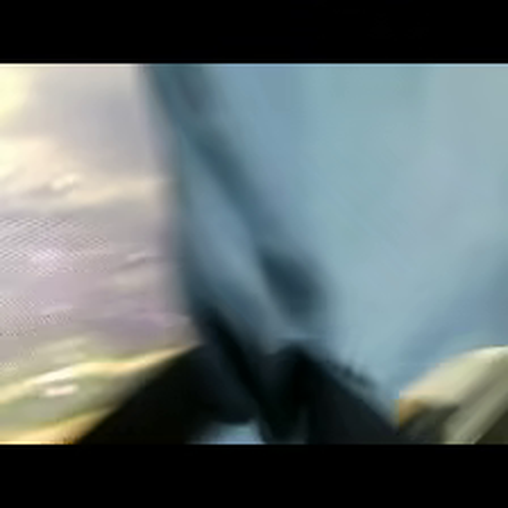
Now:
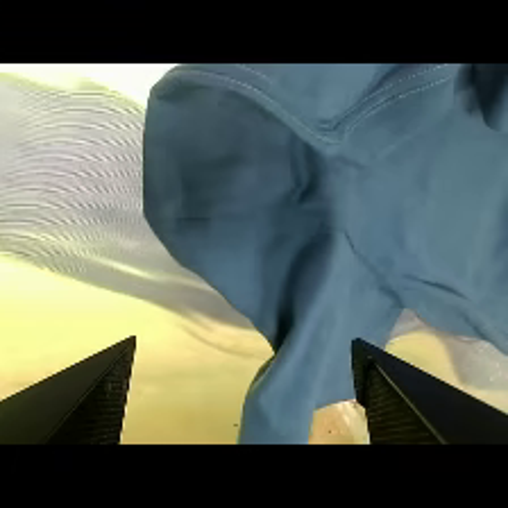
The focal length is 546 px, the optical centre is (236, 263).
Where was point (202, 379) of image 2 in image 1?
out of view
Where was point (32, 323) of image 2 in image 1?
out of view
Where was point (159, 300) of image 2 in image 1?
out of view
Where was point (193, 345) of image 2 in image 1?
out of view
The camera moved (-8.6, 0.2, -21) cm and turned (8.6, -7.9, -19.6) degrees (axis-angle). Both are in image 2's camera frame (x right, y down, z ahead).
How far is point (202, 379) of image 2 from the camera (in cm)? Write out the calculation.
Match in image 1: out of view, so can't triangulate
Depth by eye ≈ 33.3 cm
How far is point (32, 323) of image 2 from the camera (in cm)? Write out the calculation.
Match in image 1: out of view, so can't triangulate
Depth by eye ≈ 26.3 cm
